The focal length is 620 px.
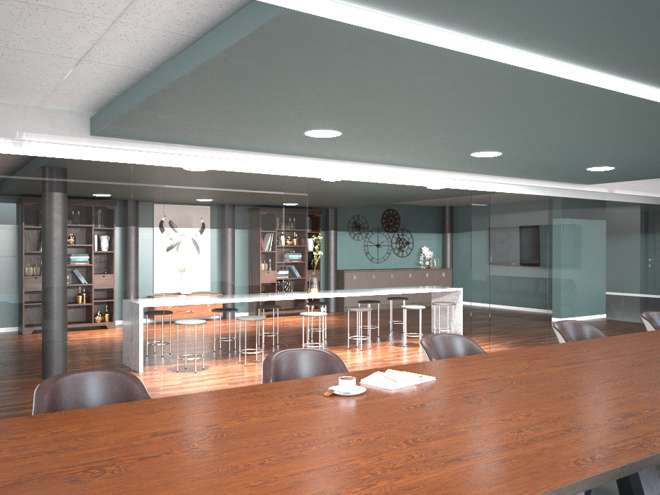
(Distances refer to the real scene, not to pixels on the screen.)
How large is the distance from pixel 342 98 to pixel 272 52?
2.59ft

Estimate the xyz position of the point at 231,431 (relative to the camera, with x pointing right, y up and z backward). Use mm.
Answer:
(-301, -558, -1887)

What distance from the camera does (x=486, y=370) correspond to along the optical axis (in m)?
2.81

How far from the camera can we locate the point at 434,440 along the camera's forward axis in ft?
5.88

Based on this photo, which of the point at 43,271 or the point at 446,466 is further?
the point at 43,271

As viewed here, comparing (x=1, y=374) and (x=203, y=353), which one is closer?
(x=1, y=374)

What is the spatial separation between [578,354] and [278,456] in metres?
2.14

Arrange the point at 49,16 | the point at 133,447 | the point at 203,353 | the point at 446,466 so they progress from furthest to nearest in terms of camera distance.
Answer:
the point at 203,353, the point at 49,16, the point at 133,447, the point at 446,466

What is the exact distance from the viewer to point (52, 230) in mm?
4267

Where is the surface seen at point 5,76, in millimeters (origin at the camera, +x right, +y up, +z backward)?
(-1761, 929, -3406)

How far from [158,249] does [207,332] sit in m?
0.76

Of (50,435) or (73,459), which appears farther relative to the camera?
(50,435)

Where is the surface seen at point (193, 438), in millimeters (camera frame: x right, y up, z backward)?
(-400, -558, -1819)

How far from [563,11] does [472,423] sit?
53.5 inches

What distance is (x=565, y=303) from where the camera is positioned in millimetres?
7400

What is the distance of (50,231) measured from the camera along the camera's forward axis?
4260 mm

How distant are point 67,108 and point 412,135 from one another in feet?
7.60

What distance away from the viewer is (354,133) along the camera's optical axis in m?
4.18

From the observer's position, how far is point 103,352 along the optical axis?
14.6 ft

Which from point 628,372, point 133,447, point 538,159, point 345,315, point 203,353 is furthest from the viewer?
point 345,315

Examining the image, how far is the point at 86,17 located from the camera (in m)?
2.52

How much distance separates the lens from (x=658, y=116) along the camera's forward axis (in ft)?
11.7

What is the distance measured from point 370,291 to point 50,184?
15.3 ft
